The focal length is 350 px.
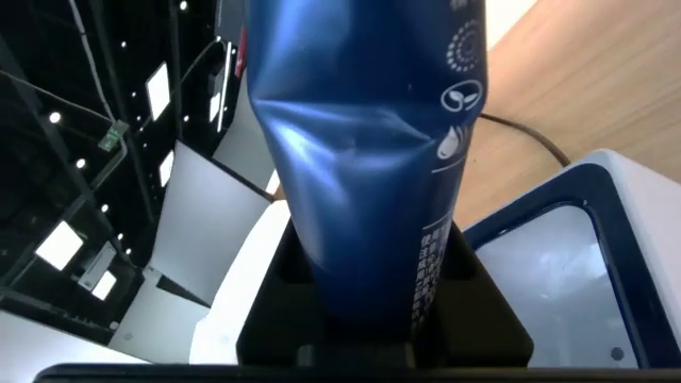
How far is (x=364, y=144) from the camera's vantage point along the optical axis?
2.05 inches

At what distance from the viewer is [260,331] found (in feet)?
0.233

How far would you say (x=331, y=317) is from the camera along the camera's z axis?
0.075 meters

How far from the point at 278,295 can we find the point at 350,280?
0.068 ft

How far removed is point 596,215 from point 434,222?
97mm

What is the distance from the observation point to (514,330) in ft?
0.229

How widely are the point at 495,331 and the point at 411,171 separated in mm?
40

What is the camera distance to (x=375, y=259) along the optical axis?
6.3 cm

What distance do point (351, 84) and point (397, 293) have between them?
4.0 centimetres

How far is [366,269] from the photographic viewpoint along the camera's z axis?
6.5 centimetres

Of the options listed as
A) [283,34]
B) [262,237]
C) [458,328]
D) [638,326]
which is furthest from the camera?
[262,237]

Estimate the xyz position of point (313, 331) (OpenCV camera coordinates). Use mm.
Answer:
(-5, 28, 71)

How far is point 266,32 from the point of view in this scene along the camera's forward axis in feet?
0.165

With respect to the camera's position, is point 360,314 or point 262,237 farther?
point 262,237

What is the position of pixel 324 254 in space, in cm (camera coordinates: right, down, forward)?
(-0.3, 1.1, 6.6)

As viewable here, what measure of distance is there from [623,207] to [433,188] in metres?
0.098

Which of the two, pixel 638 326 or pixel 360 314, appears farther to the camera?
pixel 638 326

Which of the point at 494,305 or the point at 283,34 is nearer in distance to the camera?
the point at 283,34

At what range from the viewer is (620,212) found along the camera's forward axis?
0.115 meters

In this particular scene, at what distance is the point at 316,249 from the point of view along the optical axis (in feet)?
0.217

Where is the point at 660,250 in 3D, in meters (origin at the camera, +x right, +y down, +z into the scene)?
(0.096, 0.017, 0.104)

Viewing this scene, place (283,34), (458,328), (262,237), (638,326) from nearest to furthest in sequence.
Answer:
(283,34)
(458,328)
(638,326)
(262,237)
